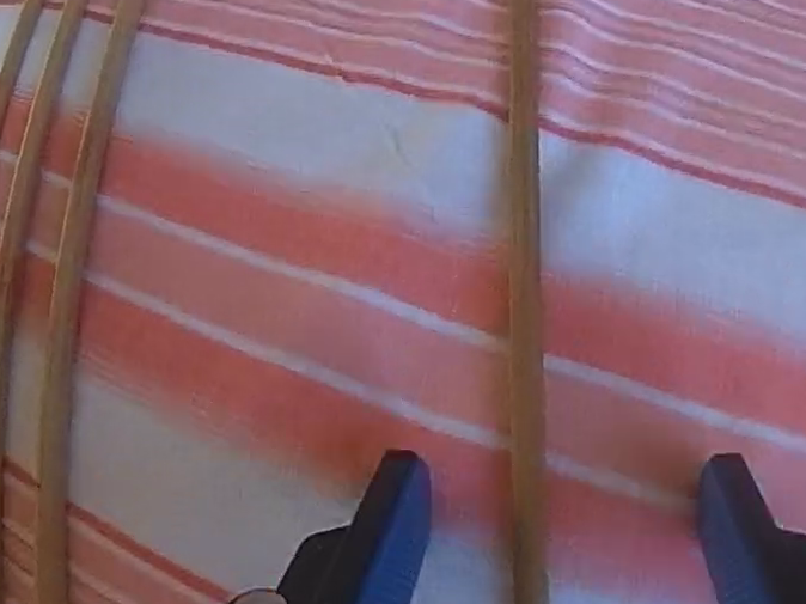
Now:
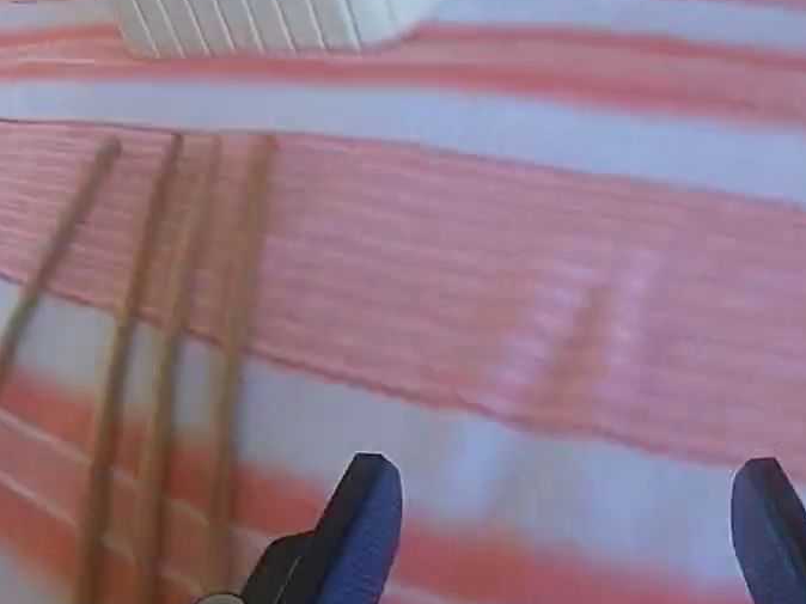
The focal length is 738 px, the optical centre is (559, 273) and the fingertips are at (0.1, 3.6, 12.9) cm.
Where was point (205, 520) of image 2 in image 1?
[72, 185]
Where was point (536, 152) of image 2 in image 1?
out of view
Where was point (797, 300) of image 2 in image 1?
[719, 3]
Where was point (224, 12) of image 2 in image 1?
out of view
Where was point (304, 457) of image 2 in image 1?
[179, 120]
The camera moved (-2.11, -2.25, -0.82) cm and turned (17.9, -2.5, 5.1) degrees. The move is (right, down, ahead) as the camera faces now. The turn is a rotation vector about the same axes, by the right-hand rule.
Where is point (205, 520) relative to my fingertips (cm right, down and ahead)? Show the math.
Match in image 1: (72, 185)
Lens distortion: too large to triangulate
Depth by eye ≈ 15.5 cm
Right of the camera ≈ -8.5 cm
Down from the camera ≈ 5.9 cm
From the fingertips = (right, down, depth) − fingertips = (-8.5, 5.9, 15.5) − (0.1, 3.6, 12.9) = (-8.6, 2.3, 2.6) cm
Between the fingers? no
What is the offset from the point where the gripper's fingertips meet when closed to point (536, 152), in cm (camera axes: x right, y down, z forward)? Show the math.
Match in image 1: out of view, so can't triangulate
Depth by eye ≈ 22.5 cm
Right of the camera = (x − centre x) × depth / focal length = (536 − 559) × 22.5 / 738 = -0.7 cm
Down from the camera = (y − centre y) × depth / focal length = (152 − 273) × 22.5 / 738 = -3.7 cm
From the fingertips = (right, down, depth) − fingertips = (-0.7, -3.7, 22.5) − (0.1, 3.6, 12.9) = (-0.8, -7.3, 9.6) cm
Between the fingers? no
